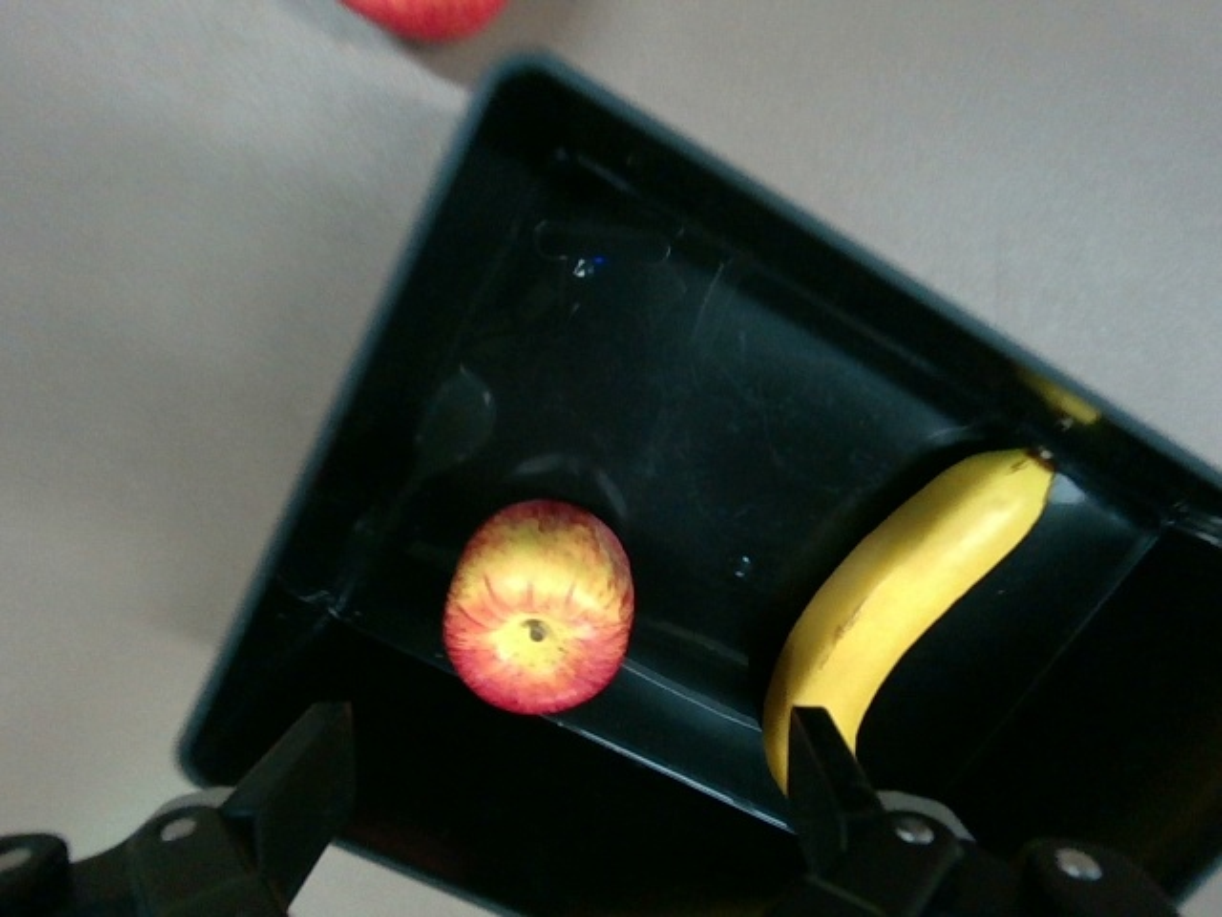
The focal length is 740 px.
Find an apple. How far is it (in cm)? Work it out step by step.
Position in the image: (537, 621)
Edges: (519, 711), (561, 501)
Size in the image = √((561 − 519)² + (711 − 501)²) = 214 px
True size ≈ 7.8 cm
Depth = focal length × true size / size in the image = 740 × 7.8 / 214 = 27.0 cm
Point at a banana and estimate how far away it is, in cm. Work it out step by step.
Position in the image: (951, 533)
Edges: (768, 753), (1012, 451)
Size in the image = √((1012 − 768)² + (753 − 451)²) = 388 px
True size ≈ 15.9 cm
Depth = focal length × true size / size in the image = 740 × 15.9 / 388 = 30.3 cm
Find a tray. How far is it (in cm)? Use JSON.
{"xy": [617, 333], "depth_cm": 29.3}
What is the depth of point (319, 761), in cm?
13.4
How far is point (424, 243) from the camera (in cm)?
19.3
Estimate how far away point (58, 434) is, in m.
0.305
